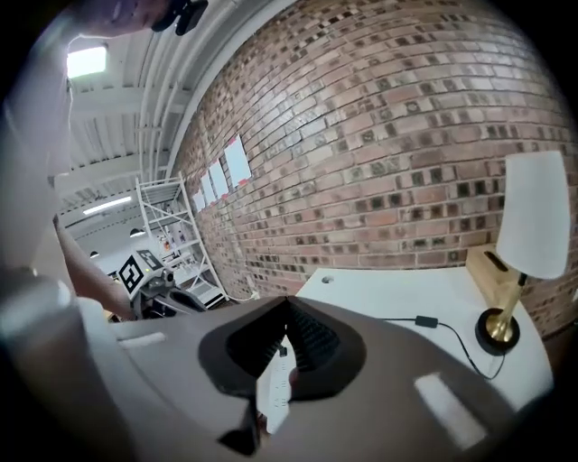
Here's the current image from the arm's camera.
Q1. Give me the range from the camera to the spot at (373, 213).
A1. Approximately 47.3 centimetres

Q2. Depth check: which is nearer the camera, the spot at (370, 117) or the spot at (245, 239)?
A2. The spot at (370, 117)

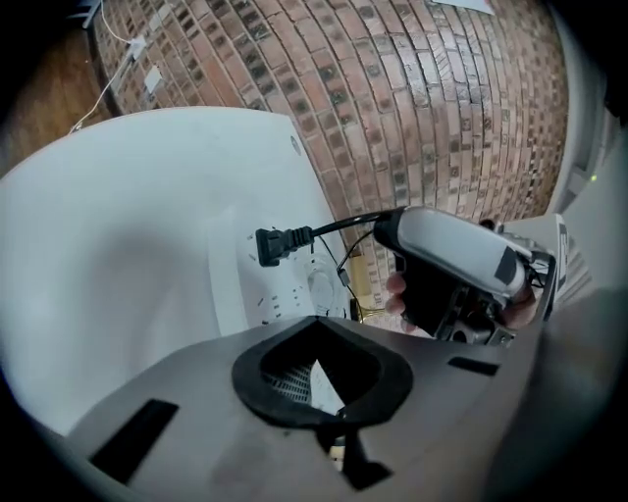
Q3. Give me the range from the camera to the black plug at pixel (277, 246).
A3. Approximately 9.8 centimetres

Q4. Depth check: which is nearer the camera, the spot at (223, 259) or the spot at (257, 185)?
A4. The spot at (223, 259)

